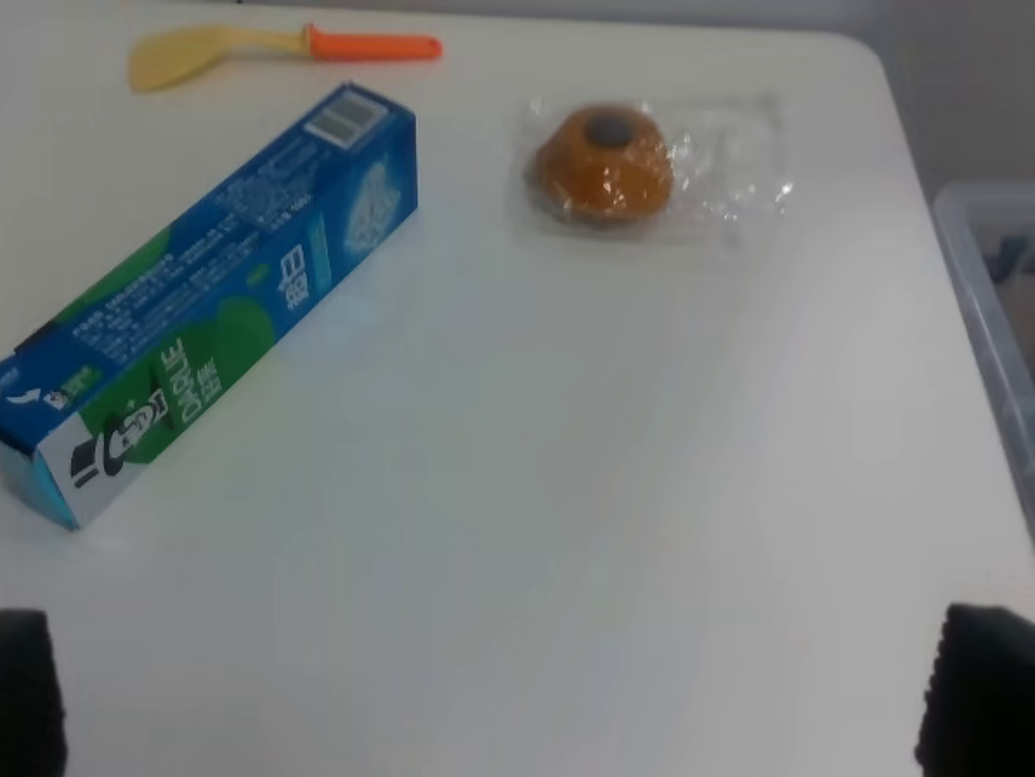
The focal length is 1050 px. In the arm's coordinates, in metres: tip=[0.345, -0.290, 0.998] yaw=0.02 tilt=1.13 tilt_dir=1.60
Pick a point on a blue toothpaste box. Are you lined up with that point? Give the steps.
Blue toothpaste box: at (205, 295)
Where the gripper would land if lowered straight down: below the picture
Error right in the picture: about -0.107 m
Error up in the picture: about 0.267 m
Picture right, in the arm's axes = (cos(yaw), sin(yaw)) = (cos(0.02), sin(0.02)) = (1.000, 0.020)
Picture up, in the arm's axes = (-sin(yaw), cos(yaw)) = (-0.020, 1.000)
Move = error right * picture right + error up * picture up = -0.107 * (1.000, 0.020) + 0.267 * (-0.020, 1.000) = (-0.112, 0.265) m
New position = tip + move = (0.345, -0.290) + (-0.112, 0.265) = (0.233, -0.025) m
Length of the move = sqrt((-0.112)^2 + 0.265^2) = 0.288 m
Lined up (within 0.02 m)? 0.288 >= 0.02, so no
